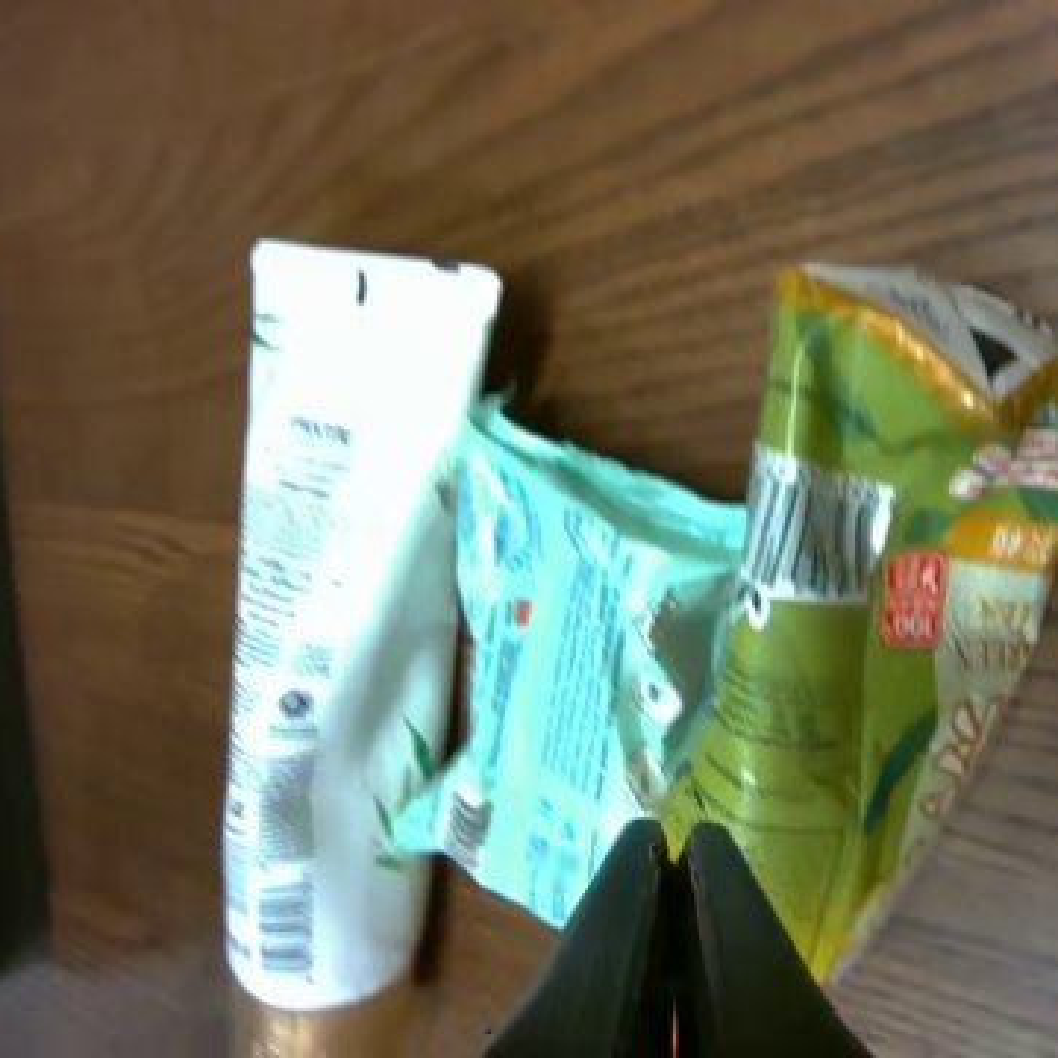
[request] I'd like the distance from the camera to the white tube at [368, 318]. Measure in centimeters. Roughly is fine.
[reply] Its depth is about 22 cm.
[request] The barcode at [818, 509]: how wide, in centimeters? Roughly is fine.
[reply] 2 cm
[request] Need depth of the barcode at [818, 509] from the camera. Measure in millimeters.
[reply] I'd estimate 131 mm.
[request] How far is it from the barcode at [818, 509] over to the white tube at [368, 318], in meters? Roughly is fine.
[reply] Roughly 0.13 m.
